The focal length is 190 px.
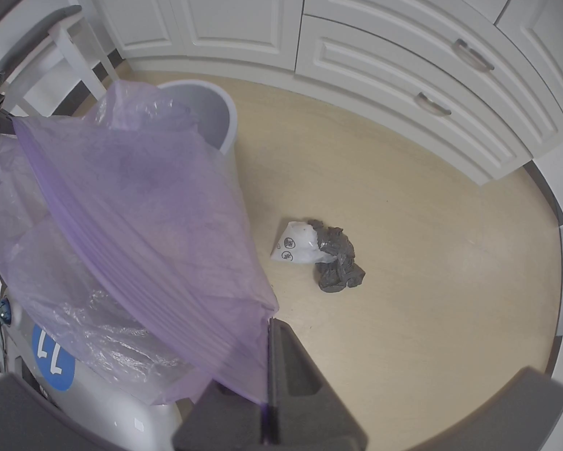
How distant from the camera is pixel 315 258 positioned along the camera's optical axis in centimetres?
36.3

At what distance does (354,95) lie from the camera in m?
0.486

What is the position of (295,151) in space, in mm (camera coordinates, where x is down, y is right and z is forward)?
(-196, 40, 485)

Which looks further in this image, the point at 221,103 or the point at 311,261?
the point at 311,261

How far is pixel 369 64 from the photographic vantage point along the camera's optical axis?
1.213ft

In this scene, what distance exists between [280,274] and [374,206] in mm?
292

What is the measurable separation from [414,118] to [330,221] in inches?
16.56

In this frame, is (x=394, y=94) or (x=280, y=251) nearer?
(x=280, y=251)

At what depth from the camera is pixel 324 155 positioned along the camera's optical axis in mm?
491

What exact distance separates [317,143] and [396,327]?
1.701ft

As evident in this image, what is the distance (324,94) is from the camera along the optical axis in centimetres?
52.2

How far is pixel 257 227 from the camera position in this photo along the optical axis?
0.423m

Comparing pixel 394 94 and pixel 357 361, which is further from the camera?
pixel 394 94

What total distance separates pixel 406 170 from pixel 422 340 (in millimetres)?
477

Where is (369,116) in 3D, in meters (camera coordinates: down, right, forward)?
(-0.350, 0.292, 0.536)

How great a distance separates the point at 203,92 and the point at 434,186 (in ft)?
2.193

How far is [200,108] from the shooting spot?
27.0 centimetres

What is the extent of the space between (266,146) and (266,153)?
23 mm

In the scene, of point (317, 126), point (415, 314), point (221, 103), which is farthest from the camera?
point (317, 126)

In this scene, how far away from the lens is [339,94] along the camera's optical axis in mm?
500

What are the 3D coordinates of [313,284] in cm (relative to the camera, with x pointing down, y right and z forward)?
(12.9, 7.2, 40.1)

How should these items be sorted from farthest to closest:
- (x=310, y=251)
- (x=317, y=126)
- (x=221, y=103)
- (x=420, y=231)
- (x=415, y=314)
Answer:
(x=317, y=126) > (x=420, y=231) > (x=415, y=314) > (x=310, y=251) > (x=221, y=103)

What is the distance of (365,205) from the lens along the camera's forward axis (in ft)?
1.511
